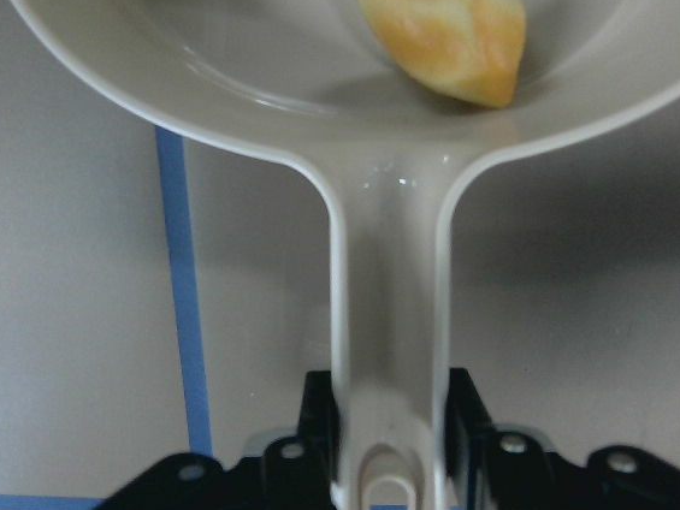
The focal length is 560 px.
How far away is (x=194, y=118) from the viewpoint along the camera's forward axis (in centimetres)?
15.4

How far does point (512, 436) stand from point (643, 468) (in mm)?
24

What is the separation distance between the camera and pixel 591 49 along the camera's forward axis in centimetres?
17.9

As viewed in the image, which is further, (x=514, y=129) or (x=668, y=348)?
(x=668, y=348)

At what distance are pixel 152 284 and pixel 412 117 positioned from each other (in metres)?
0.115

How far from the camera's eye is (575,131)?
0.152 metres

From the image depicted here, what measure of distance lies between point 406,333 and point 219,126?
0.076m

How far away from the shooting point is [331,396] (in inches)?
5.64

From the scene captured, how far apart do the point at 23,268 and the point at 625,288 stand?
0.228 metres

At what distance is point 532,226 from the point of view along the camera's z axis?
0.203 m

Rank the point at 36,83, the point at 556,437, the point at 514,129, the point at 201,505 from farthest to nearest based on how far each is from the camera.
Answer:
1. the point at 556,437
2. the point at 36,83
3. the point at 514,129
4. the point at 201,505

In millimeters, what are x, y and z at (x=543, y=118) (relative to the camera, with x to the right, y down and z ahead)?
(60, -40, 166)

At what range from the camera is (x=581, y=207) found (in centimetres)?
20.0

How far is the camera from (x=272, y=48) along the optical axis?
0.185 meters

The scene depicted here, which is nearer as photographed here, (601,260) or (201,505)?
(201,505)

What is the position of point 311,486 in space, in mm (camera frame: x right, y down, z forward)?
(-5, 39, 95)

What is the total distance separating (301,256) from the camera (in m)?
0.211

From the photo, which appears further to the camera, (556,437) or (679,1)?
(556,437)

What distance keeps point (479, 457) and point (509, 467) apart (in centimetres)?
1.3

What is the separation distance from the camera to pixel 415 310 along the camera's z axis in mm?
150

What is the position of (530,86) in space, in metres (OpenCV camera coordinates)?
(0.062, -0.055, 0.183)

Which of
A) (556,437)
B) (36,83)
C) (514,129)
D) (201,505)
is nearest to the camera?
(201,505)

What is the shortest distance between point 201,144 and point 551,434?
0.177 metres
